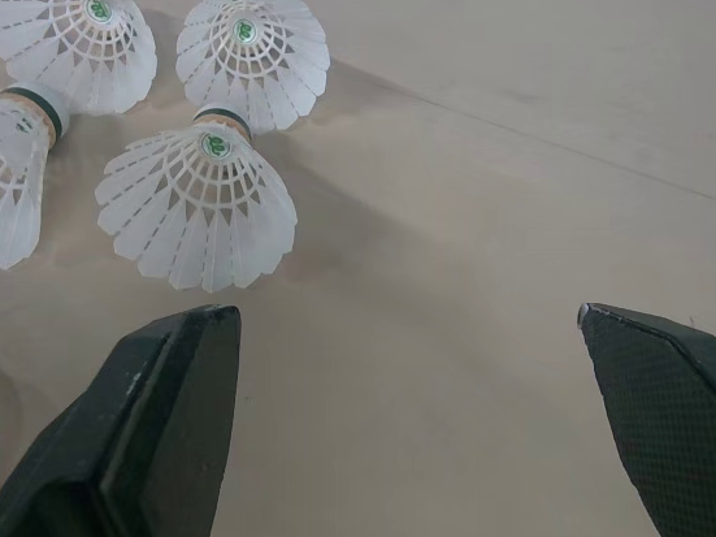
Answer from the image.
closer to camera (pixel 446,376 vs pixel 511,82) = pixel 446,376
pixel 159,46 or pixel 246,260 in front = pixel 246,260
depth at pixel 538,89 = 0.285 m
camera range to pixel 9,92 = 0.225 m
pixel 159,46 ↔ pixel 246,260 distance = 0.152 m
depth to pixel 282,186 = 0.210 m
